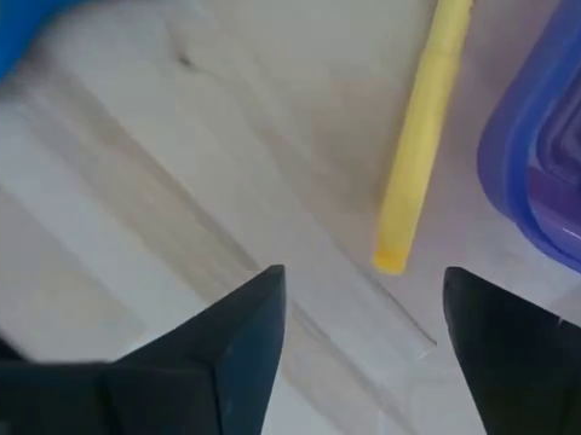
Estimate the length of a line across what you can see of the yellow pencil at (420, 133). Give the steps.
Actual span ≈ 1.1 cm
Endpoints: (402, 129), (440, 139)
Span in the image = √((440 − 402)² + (139 − 129)²) = 39 px
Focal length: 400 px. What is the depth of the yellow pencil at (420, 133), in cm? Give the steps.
Depth = focal length × actual span / span in the image = 400 × 1.1 / 39 = 11.3 cm
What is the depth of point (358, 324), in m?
0.139
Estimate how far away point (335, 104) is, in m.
0.123
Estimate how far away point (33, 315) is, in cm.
14.1
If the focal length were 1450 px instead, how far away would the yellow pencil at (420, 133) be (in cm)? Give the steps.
Depth = focal length × actual span / span in the image = 1450 × 1.1 / 39 = 40.9 cm
